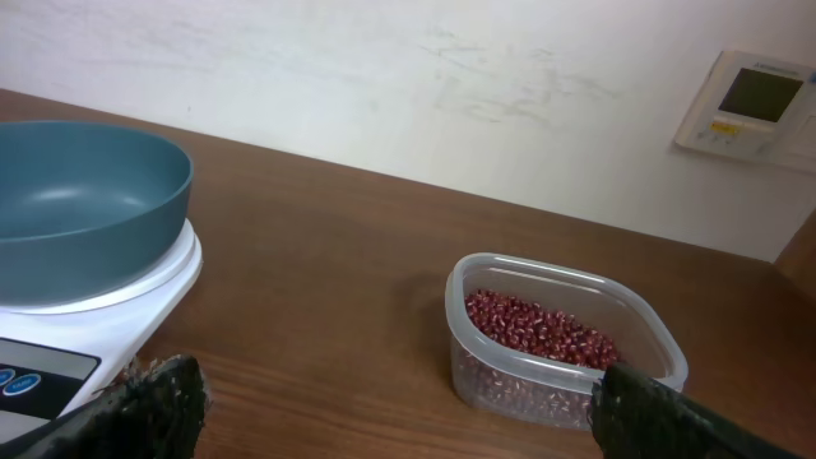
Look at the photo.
How far must I push the gripper forward so the fingertips line up with the scale at pixel column 69, row 343?
Options: 124 millimetres | 182 millimetres | 84 millimetres
124 millimetres
Relative to my gripper, is the scale at pixel column 69, row 343 on the left or the right?
Options: right | left
left
